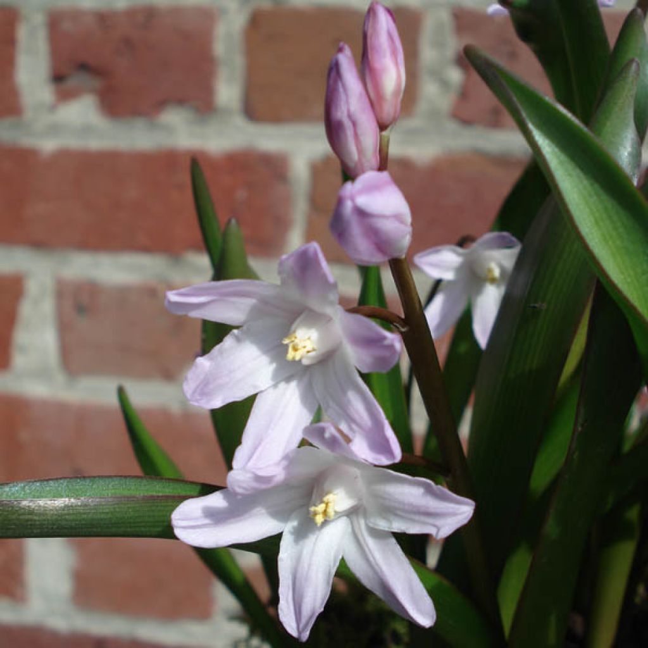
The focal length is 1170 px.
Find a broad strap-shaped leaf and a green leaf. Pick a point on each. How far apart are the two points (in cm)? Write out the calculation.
Broad strap-shaped leaf: at (393, 377), depth ≈ 19.8 cm
Green leaf: at (216, 335), depth ≈ 19.4 cm
Difference in the image plane ≈ 3.0 cm
Depth difference = 19.8 - 19.4 = 0.4 cm
Total distance = sqrt(difference in the image plane^2 + depth difference^2) = sqrt(3.0^2 + 0.4^2) = 3.0 cm
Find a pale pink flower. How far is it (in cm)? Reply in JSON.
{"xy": [327, 524], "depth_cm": 16.5}
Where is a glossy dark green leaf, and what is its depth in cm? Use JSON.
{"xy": [524, 340], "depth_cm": 17.3}
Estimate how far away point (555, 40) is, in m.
0.190
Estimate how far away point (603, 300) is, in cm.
16.5
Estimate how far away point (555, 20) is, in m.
0.187
